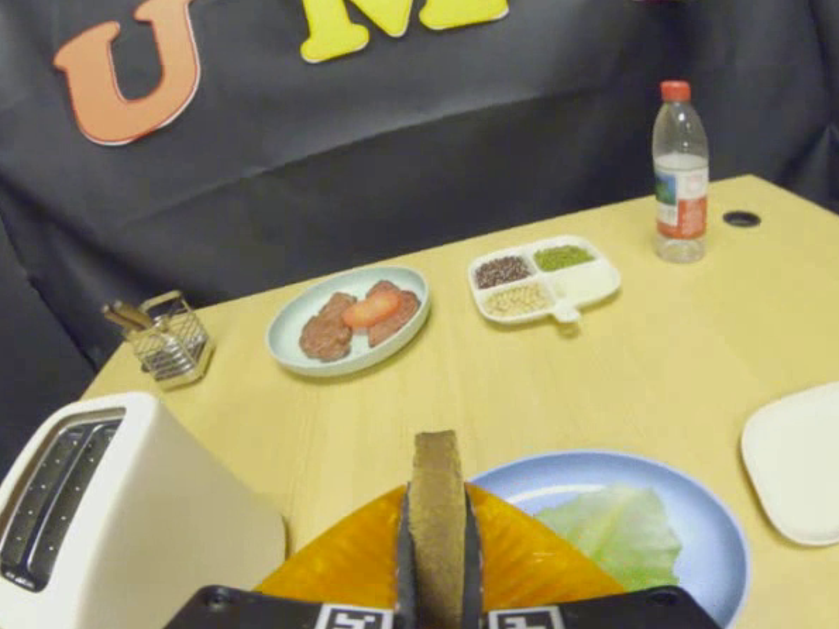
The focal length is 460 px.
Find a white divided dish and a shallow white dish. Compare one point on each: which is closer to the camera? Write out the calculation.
White divided dish: at (571, 288), depth: about 48.5 cm
Shallow white dish: at (358, 281), depth: about 61.0 cm
Comparison: 48.5 < 61.0
Answer: white divided dish
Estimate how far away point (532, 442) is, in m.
0.33
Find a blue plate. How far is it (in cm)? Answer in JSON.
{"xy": [533, 481], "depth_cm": 27.3}
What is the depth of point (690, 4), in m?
0.62
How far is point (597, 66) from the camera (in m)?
0.69
